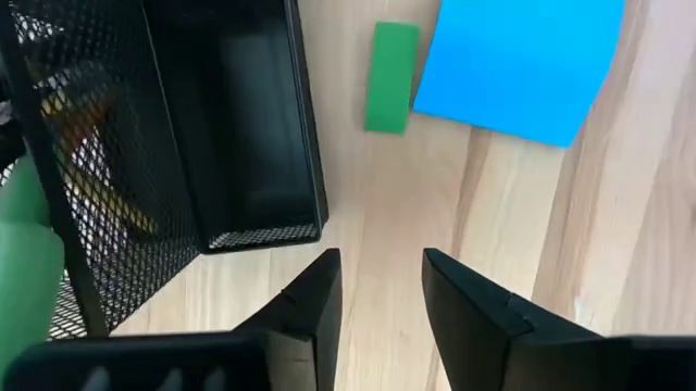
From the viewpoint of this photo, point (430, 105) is 15.9 centimeters away.
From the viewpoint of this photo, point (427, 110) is 16.0 centimeters away.
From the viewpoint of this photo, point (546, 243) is 17.6 centimeters away.
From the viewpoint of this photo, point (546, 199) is 17.1 centimeters away.
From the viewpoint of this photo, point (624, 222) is 17.2 centimeters away.
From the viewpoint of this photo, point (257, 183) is 17.4 centimeters away.
